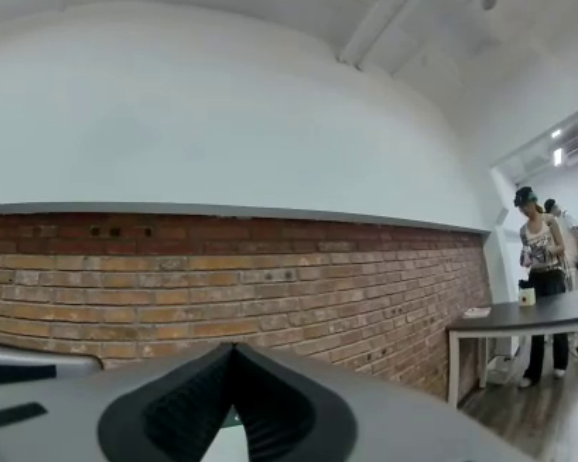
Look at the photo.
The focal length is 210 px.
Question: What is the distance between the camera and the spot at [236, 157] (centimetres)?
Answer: 76.1 cm

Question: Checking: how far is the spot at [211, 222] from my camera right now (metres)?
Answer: 0.778 m

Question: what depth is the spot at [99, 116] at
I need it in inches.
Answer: 21.7 in

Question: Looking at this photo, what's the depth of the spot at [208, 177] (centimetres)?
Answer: 68.1 cm

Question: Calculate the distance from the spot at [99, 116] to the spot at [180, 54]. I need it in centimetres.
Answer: 58.4 cm

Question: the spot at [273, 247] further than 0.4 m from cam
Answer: yes

